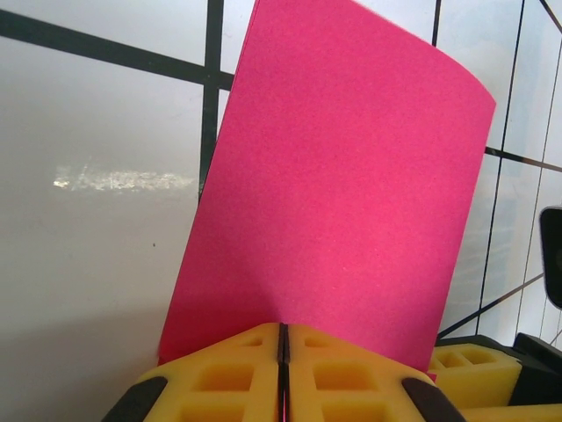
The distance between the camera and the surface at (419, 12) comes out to five inches.
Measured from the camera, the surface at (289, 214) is four inches away.
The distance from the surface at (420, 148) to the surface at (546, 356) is four inches.
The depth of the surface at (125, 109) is three inches.
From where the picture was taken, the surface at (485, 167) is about eight inches away.
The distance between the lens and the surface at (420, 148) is five inches.
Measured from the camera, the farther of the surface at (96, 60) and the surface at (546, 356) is the surface at (546, 356).
